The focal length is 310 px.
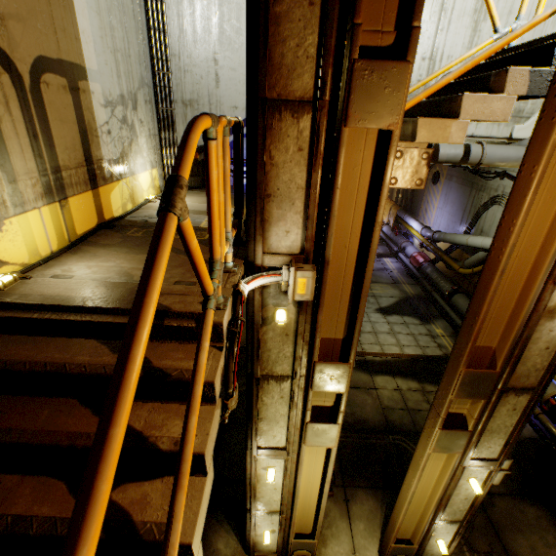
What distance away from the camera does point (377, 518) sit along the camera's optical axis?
6.56 meters

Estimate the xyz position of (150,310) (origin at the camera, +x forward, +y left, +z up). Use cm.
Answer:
(109, 45, -11)

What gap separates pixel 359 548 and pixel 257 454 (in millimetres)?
3660

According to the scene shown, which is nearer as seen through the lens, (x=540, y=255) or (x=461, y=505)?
(x=540, y=255)

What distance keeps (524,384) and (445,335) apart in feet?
31.0

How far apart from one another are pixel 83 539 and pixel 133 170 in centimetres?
508

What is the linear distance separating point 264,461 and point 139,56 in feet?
21.5

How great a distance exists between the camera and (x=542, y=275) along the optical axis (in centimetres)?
315

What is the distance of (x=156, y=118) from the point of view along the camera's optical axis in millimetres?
5691

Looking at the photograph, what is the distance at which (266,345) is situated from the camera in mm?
3707

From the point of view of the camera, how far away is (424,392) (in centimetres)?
976

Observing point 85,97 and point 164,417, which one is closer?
point 164,417

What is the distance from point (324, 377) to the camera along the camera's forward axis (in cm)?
379

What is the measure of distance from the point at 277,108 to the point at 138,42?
385cm

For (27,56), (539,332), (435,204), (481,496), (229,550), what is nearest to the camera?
(27,56)

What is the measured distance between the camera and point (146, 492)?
1.89m

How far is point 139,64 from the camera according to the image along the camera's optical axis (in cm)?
491

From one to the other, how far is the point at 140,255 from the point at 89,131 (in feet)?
5.88

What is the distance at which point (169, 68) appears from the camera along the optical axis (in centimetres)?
548

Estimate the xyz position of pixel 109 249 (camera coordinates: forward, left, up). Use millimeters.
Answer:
(3401, 1838, 314)

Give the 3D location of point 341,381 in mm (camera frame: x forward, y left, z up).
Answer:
(3811, -778, -1267)

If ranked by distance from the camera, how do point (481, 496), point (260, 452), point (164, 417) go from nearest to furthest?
point (164, 417) → point (260, 452) → point (481, 496)

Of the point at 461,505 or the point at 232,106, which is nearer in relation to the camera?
the point at 461,505
